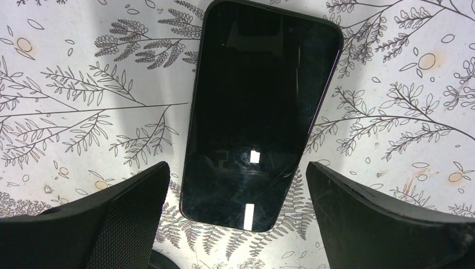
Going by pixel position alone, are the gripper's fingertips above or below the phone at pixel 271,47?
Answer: below
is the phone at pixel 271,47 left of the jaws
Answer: nope
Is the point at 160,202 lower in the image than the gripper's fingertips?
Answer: yep
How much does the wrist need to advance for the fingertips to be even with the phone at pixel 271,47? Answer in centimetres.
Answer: ~3.4 cm
